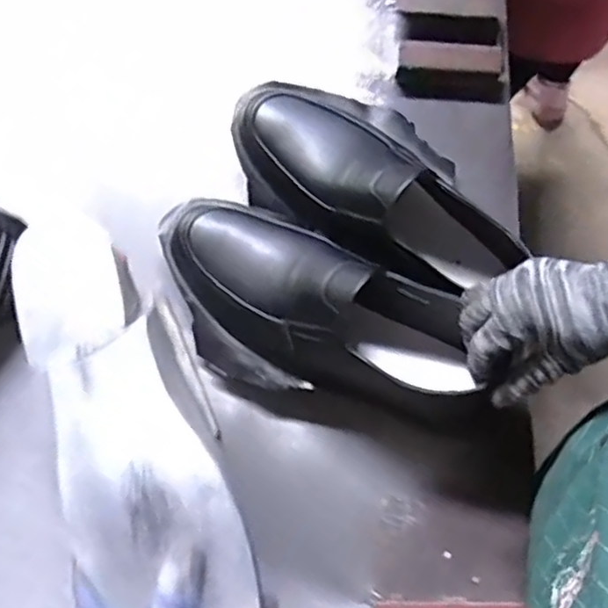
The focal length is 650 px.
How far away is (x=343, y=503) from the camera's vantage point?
549mm

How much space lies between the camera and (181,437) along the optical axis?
0.38 meters

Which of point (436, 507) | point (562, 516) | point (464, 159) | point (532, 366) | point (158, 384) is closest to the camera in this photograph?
point (562, 516)

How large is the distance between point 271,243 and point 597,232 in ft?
3.65

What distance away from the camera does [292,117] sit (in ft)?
1.89

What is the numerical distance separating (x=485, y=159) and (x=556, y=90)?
908mm

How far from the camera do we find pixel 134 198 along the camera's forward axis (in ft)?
2.09

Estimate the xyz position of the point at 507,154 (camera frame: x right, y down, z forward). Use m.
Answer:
(0.198, -0.145, 0.622)

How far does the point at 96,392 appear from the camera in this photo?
38.9 centimetres

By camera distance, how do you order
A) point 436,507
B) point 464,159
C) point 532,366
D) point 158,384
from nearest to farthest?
point 158,384 → point 532,366 → point 436,507 → point 464,159

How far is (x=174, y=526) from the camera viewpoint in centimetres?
36.5

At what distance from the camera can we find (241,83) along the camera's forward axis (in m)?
0.66

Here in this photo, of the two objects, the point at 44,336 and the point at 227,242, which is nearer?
the point at 44,336

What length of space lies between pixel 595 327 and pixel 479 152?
26.1cm

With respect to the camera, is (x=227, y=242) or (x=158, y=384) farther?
(x=227, y=242)

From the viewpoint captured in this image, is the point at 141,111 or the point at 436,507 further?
the point at 141,111

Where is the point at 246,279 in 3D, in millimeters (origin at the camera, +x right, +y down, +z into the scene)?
(-47, -20, 534)

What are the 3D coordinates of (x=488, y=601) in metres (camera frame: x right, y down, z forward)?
(0.152, 0.245, 0.525)

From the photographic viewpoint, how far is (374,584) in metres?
0.53

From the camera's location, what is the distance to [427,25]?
63.8 cm

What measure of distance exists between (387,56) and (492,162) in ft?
0.49

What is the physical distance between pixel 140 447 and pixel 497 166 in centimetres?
43.4

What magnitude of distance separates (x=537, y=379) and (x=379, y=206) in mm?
175
